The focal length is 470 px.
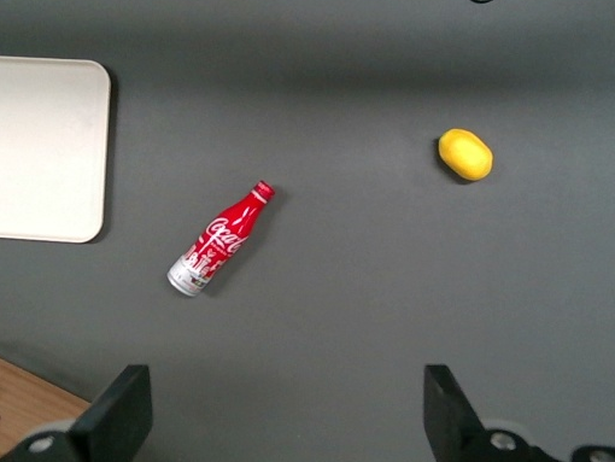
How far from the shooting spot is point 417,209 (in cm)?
66.9

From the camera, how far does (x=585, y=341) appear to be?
0.669 metres

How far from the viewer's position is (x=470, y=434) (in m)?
0.105

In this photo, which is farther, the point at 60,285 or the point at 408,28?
the point at 60,285

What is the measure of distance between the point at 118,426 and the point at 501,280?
640 mm

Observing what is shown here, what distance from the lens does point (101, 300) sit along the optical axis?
0.698m

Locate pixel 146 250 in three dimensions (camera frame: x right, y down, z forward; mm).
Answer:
(-238, 28, 691)

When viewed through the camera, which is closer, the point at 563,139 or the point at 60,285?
the point at 563,139

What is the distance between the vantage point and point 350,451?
2.270 ft

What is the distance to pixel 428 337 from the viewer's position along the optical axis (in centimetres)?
67.8

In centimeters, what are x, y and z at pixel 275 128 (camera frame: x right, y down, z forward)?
(-4.6, -14.9, 67.2)

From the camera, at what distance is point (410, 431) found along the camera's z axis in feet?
2.252

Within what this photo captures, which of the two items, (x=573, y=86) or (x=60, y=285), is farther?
(x=60, y=285)

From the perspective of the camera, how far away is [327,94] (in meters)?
0.667

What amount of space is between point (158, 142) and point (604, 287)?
0.682 metres

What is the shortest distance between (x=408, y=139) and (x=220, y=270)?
33.4 centimetres

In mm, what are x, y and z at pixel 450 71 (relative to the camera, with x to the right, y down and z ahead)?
(206, -229, 657)

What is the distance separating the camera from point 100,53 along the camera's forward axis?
0.678 meters

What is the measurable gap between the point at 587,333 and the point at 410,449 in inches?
12.11

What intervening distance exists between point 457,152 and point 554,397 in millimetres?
385

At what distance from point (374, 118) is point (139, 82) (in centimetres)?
35.0
